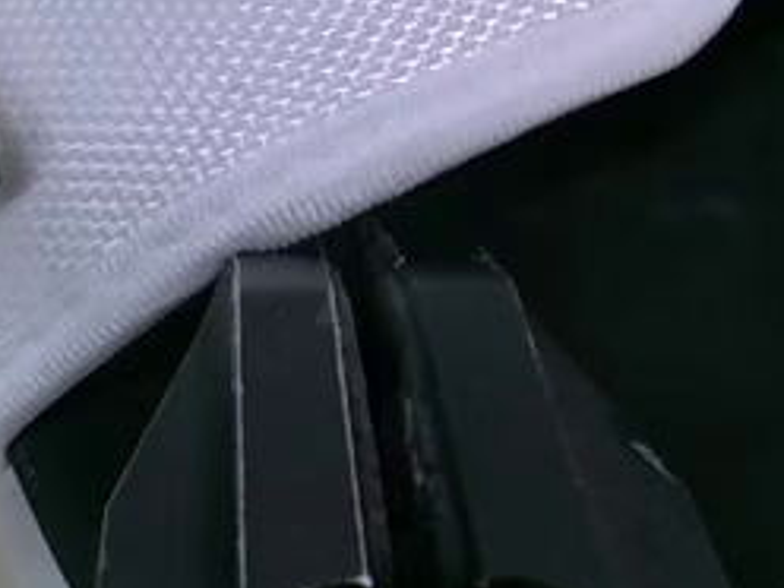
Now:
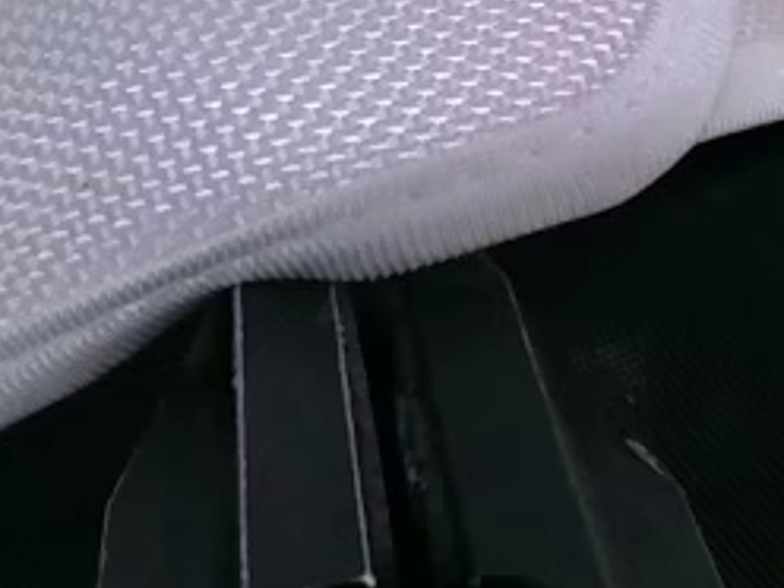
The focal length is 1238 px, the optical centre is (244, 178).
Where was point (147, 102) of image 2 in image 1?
[261, 14]
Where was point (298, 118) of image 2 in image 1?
[392, 6]
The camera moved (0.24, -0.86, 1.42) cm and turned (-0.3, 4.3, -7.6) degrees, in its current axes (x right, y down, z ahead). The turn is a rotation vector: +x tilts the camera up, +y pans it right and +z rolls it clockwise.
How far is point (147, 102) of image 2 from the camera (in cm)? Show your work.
In image 1: (261, 14)
Lens distortion: small
With the camera's turn undone = (261, 14) rotated by (0.3, -4.3, 7.6) degrees = (190, 5)
Shift in y = 5 − 102 = -97 px
Pixels from centre = 5 − 178 = -173 px
Depth = (focal length × move down − pixels from centre × move ahead) / shift = (1238 × (-0.86) − (-173) × 1.42) / (-97) = (-1064.68 − (-245.66)) / (-97) = -819.02 / (-97) = 8.4 cm
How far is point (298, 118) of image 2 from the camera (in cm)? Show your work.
In image 1: (392, 6)
Lens distortion: small
With the camera's turn undone = (392, 6) rotated by (0.3, -4.3, 7.6) degrees = (320, 15)
Shift in y = 15 − 118 = -103 px
Pixels from centre = 15 − 178 = -163 px
Depth = (focal length × move down − pixels from centre × move ahead) / shift = (1238 × (-0.86) − (-163) × 1.42) / (-103) = (-1064.68 − (-231.46)) / (-103) = -833.22 / (-103) = 8.1 cm
